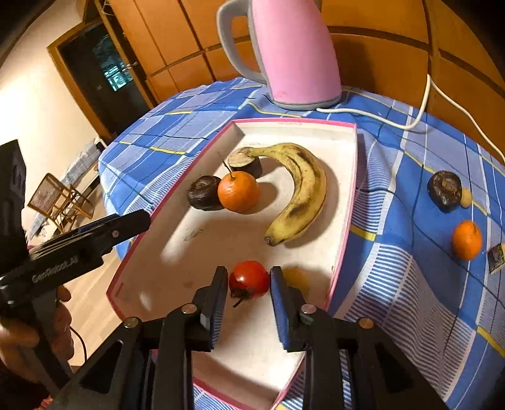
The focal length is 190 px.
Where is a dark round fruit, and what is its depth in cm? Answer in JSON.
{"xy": [202, 192], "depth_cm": 19.6}
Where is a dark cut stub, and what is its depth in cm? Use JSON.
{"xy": [246, 161], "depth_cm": 20.3}
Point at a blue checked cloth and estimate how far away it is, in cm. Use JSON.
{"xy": [395, 252], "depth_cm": 11.3}
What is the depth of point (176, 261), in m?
0.185
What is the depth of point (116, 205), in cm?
29.8
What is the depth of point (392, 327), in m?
0.089
